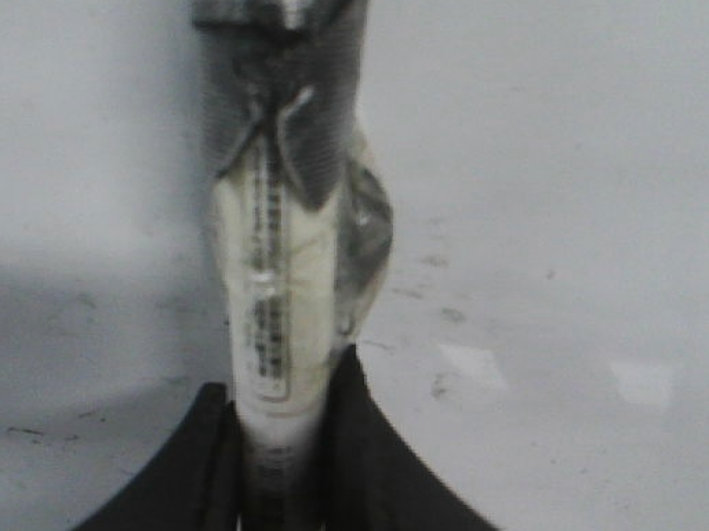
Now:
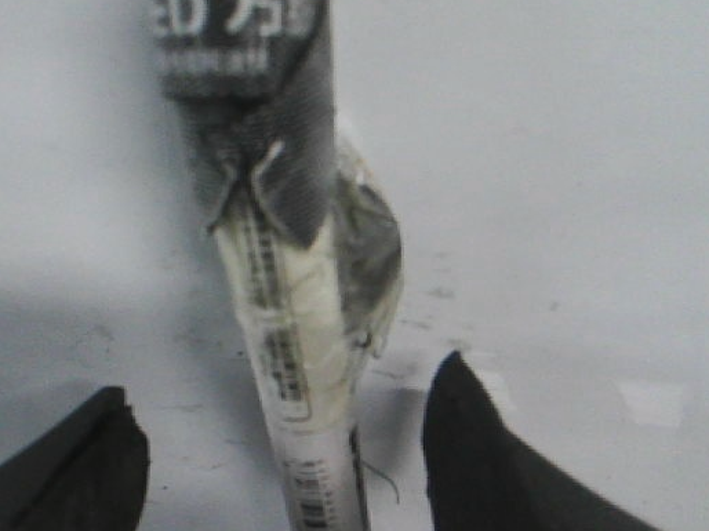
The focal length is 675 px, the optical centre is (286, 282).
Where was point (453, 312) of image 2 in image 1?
[446, 282]
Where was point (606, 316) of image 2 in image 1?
[601, 287]
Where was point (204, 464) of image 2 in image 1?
hidden
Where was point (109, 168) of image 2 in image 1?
[95, 126]
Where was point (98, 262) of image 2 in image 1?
[82, 226]
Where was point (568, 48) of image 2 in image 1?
[568, 4]
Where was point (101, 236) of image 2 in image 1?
[86, 198]
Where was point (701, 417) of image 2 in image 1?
[695, 393]
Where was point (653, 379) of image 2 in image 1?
[647, 353]
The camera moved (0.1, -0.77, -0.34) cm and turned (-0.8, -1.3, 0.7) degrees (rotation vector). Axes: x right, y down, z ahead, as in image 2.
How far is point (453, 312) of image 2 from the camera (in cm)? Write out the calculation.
Same point in image 1: (446, 282)
Lens distortion: small
With the camera's turn undone = (446, 282) rotated by (0.8, 1.3, -0.7) degrees = (462, 270)
Shift in y = 270 - 312 = -42 px
Pixels from centre = 270 - 282 = -12 px
Depth = (focal length * move down - pixels from centre * move ahead) / shift = (675 * (-0.77) - (-12) * (-0.34)) / (-42) = (-519.75 - 4.08) / (-42) = -523.83 / (-42) = 12.5 cm
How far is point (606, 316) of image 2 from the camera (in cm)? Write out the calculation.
Same point in image 1: (601, 287)
Lens distortion: small
With the camera's turn undone = (601, 287) rotated by (0.8, 1.3, -0.7) degrees = (620, 274)
Shift in y = 274 - 316 = -42 px
Pixels from centre = 274 - 282 = -8 px
Depth = (focal length * move down - pixels from centre * move ahead) / shift = (675 * (-0.77) - (-8) * (-0.34)) / (-42) = (-519.75 - 2.72) / (-42) = -522.47 / (-42) = 12.4 cm
